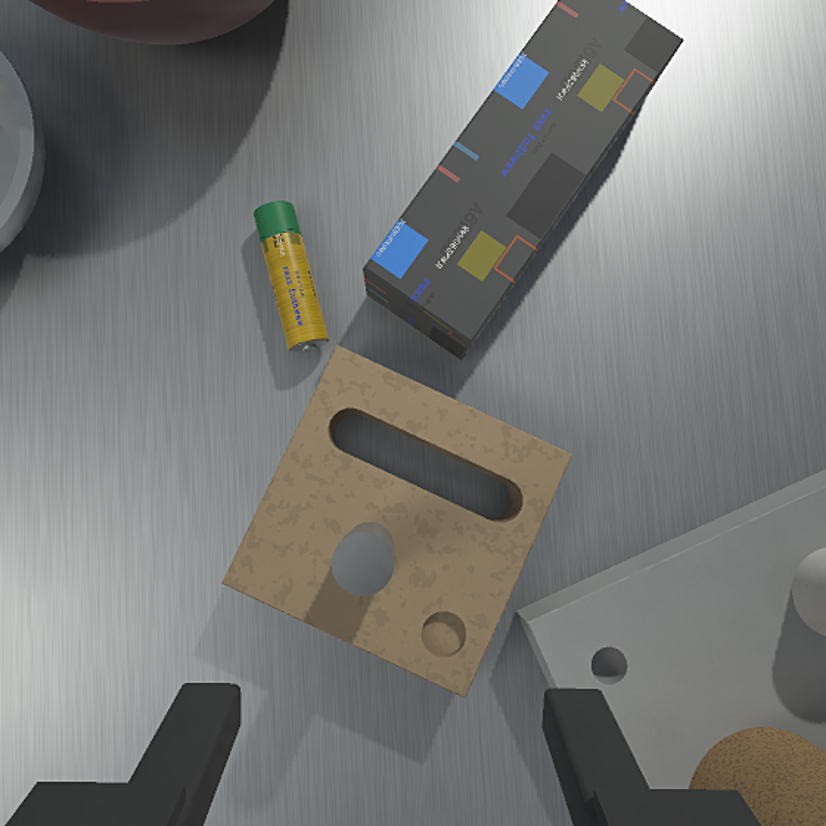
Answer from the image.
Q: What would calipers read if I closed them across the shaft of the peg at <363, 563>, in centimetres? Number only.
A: 1.6
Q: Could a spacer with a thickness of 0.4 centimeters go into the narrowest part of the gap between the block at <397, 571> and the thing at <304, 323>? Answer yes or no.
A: yes
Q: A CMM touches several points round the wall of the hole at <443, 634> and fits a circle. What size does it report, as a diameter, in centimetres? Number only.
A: 1.4
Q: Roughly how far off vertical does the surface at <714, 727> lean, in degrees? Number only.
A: 90
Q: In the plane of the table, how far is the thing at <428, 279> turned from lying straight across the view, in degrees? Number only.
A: 55
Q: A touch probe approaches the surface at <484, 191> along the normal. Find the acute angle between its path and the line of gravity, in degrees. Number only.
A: 0
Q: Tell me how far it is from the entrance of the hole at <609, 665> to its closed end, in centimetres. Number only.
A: 0.9
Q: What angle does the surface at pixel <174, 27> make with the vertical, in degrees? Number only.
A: 17
